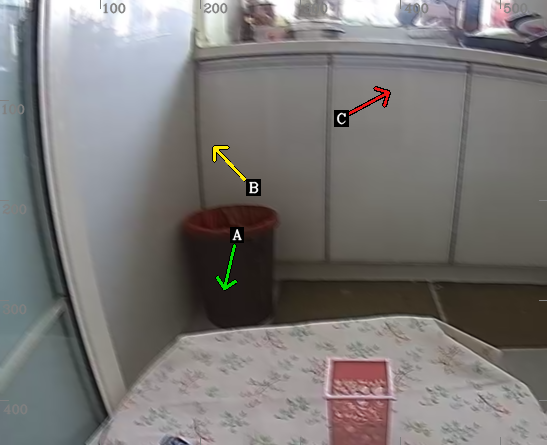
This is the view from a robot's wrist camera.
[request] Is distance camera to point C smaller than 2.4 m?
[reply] yes
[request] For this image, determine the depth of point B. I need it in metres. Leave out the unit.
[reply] 1.43
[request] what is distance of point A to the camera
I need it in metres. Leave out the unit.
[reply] 1.26
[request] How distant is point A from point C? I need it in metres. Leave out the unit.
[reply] 0.72
